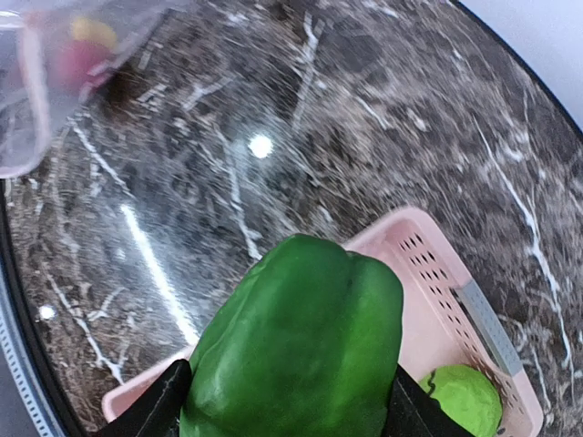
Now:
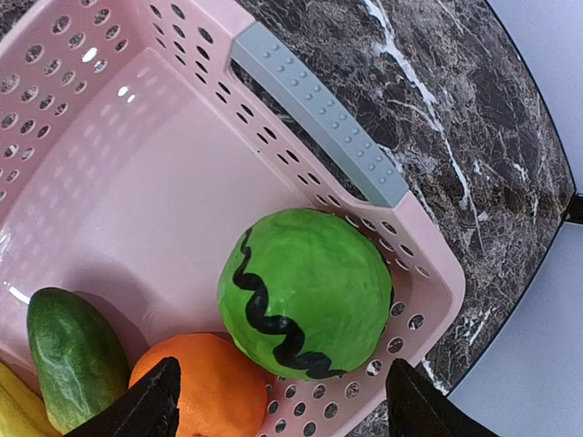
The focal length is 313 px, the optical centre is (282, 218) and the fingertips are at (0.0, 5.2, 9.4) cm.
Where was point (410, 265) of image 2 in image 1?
[514, 405]
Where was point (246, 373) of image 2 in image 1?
out of view
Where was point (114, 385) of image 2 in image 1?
out of view
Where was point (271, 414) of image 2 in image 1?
out of view
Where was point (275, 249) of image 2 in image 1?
[448, 388]
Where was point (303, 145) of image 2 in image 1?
[475, 333]
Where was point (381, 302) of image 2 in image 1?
[493, 424]
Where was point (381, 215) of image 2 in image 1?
[505, 377]
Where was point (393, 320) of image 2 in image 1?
[496, 436]
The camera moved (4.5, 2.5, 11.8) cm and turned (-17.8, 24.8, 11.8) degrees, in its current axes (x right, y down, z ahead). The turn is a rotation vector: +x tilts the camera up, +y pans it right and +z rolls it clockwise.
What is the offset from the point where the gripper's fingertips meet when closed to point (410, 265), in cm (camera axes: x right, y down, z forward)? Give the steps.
In image 1: (514, 405)
Lens distortion: too large to triangulate
Depth by eye: about 13.7 cm
Right of the camera: about 6.0 cm
Down from the camera: about 2.2 cm
From the fingertips = (right, down, depth) - fingertips = (6.0, 2.2, 13.7) - (0.0, 5.2, 9.4) = (6.0, -3.0, 4.3) cm
Would closing now pinch that exact spot? no
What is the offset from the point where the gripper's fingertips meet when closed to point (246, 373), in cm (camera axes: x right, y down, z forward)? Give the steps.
In image 1: out of view, so can't triangulate
Depth by eye: about 14.2 cm
Right of the camera: about -1.8 cm
Down from the camera: about 7.7 cm
From the fingertips = (right, down, depth) - fingertips = (-1.8, 7.7, 14.2) - (0.0, 5.2, 9.4) = (-1.8, 2.5, 4.8) cm
Would closing now pinch that exact spot? no
